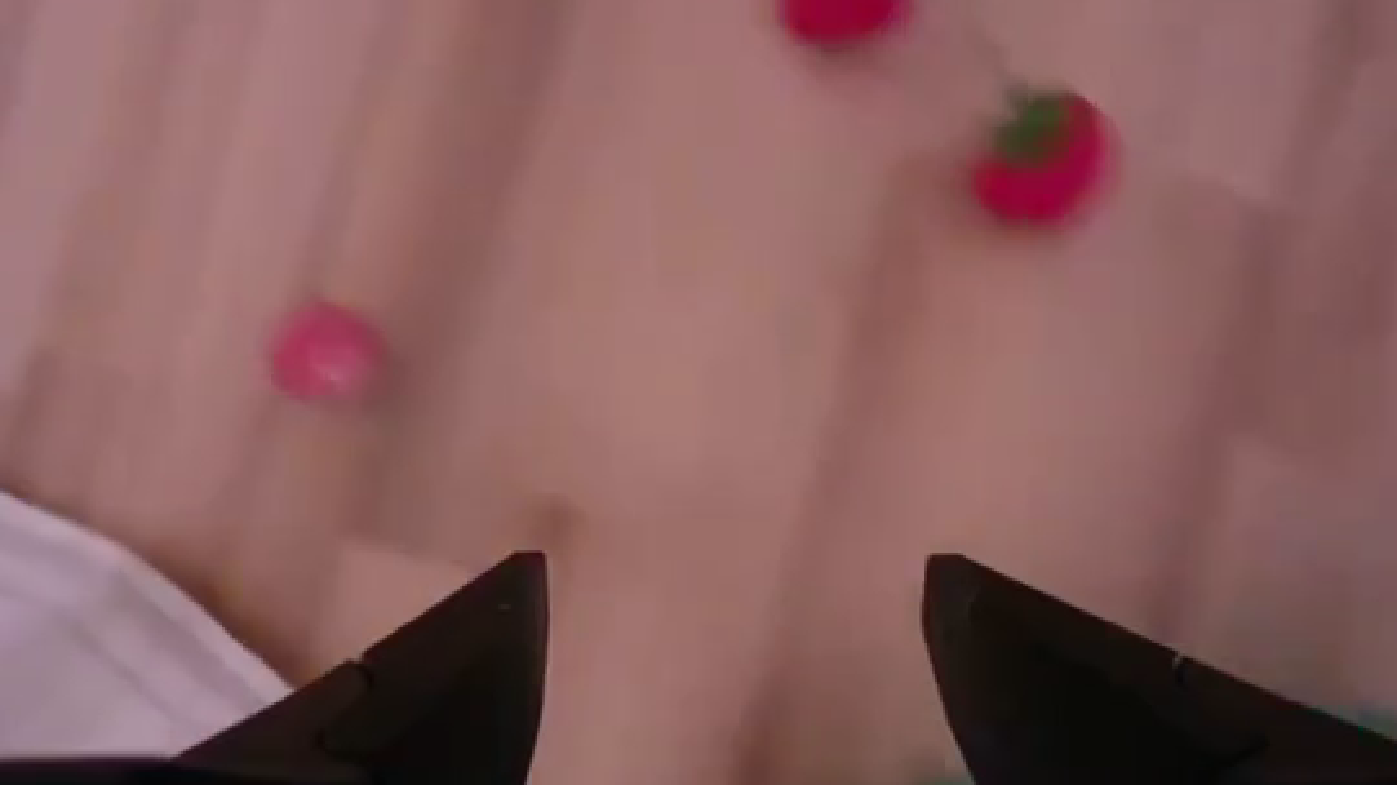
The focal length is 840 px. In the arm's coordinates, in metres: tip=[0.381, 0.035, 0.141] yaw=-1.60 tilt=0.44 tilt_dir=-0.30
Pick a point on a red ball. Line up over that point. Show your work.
Red ball: at (837, 19)
Where the gripper would land: (636, 552)
Error right in the image ~ 0.058 m
Error up in the image ~ 0.160 m
Image right, in the arm's axes = (cos(yaw), sin(yaw)) = (cos(-1.60), sin(-1.60)) = (-0.029, -1.000)
Image up, in the arm's axes = (-sin(yaw), cos(yaw)) = (1.000, -0.029)
Move = error right * image right + error up * image up = 0.058 * (-0.029, -1.000) + 0.160 * (1.000, -0.029) = (0.158, -0.063) m
Target = tip + move = (0.381, 0.035) + (0.158, -0.063) = (0.539, -0.028) m
Distance to move = sqrt(0.158**2 + (-0.063)**2) = 0.170 m
Already lined up (within 0.02 m)? 0.170 >= 0.02, so no
